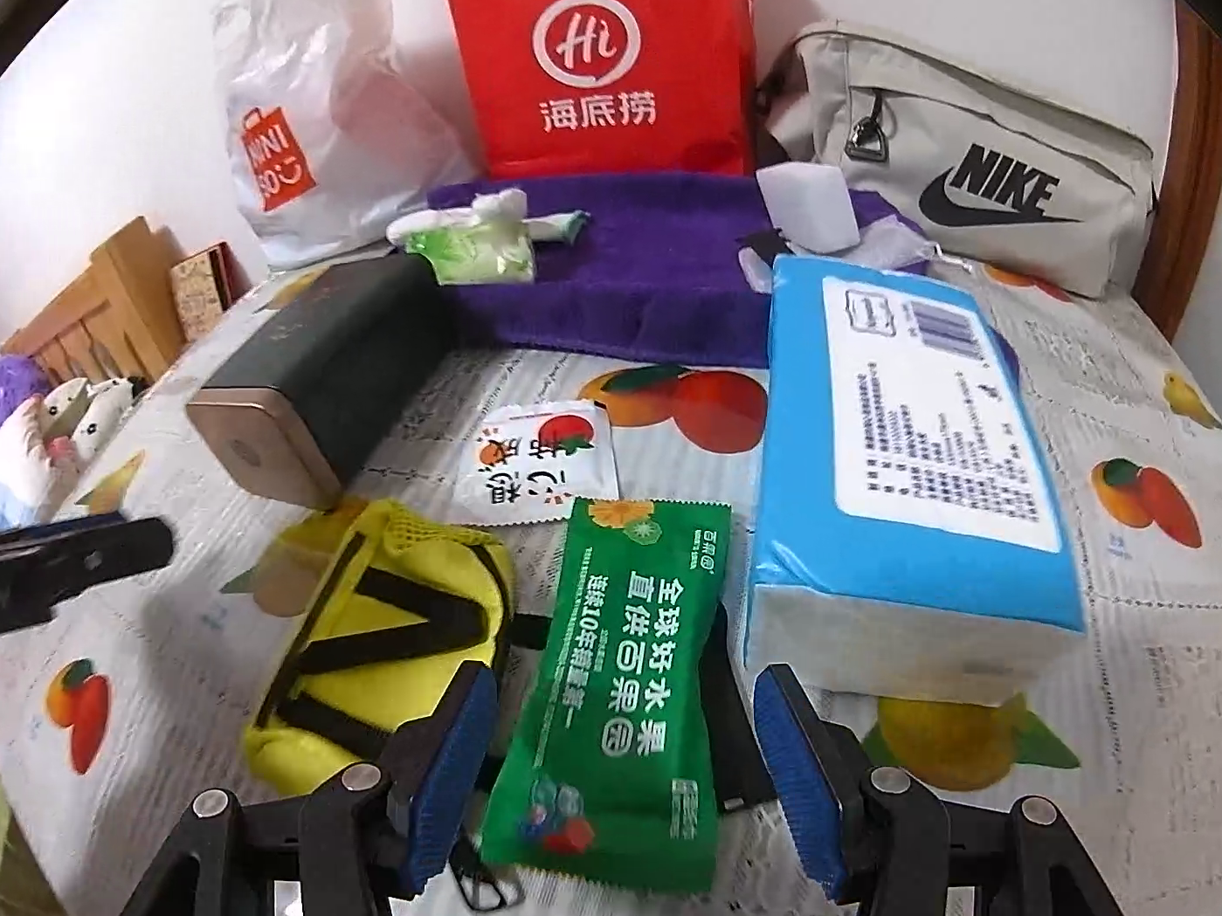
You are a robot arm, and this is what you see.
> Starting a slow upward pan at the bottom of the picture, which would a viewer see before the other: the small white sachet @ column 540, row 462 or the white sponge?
the small white sachet
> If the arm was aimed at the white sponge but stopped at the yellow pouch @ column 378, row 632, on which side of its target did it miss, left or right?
left
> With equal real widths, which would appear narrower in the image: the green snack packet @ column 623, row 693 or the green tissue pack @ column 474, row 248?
the green tissue pack
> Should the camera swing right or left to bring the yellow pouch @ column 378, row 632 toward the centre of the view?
left
